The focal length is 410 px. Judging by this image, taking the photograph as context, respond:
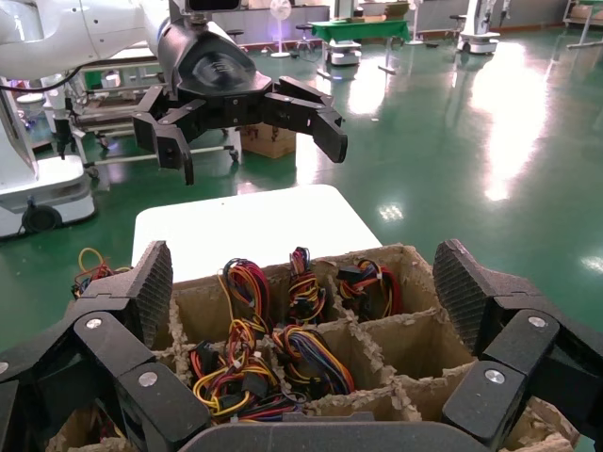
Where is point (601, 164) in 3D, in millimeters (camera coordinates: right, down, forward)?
(2243, -463, 3213)

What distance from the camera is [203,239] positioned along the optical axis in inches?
39.31

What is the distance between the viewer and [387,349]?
0.448 meters

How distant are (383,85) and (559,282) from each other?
363.0 cm

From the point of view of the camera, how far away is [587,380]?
94 mm

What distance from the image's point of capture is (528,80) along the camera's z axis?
17.131 feet

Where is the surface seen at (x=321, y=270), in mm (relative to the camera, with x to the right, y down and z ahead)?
(23, 53, 488)

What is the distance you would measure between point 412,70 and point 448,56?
1.129 meters

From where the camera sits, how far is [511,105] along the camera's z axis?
4.396 metres

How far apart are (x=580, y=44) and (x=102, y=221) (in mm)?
7638

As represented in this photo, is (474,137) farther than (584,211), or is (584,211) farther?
(474,137)

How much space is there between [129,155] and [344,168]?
1.803 m

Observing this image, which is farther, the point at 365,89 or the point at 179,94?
the point at 365,89

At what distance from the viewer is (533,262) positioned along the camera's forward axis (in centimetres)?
222.1

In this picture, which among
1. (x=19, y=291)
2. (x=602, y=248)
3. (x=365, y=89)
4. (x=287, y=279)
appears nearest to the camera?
(x=287, y=279)

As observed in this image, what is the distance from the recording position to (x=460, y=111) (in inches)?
167.85

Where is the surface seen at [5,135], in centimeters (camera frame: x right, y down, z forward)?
(-157.4, -48.4, 207.0)

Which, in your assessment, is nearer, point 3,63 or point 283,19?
point 3,63

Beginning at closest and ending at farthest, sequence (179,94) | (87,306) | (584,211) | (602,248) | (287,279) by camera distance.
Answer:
1. (87,306)
2. (179,94)
3. (287,279)
4. (602,248)
5. (584,211)

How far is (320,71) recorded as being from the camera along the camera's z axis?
5777 millimetres

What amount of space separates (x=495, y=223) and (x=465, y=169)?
0.730 metres

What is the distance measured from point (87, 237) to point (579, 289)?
2655 millimetres

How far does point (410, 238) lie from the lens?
7.875ft
